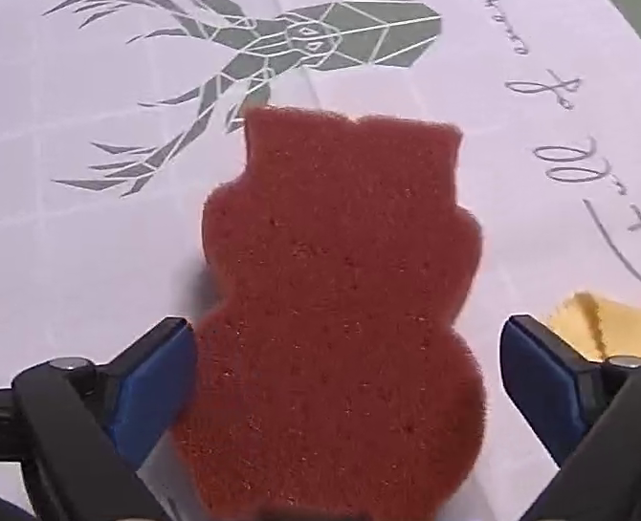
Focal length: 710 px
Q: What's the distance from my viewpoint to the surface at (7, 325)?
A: 20.3 cm
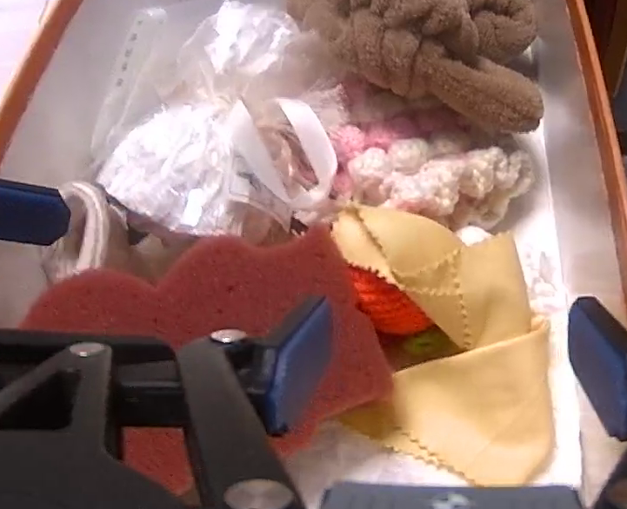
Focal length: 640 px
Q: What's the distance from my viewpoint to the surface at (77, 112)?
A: 27.5 cm
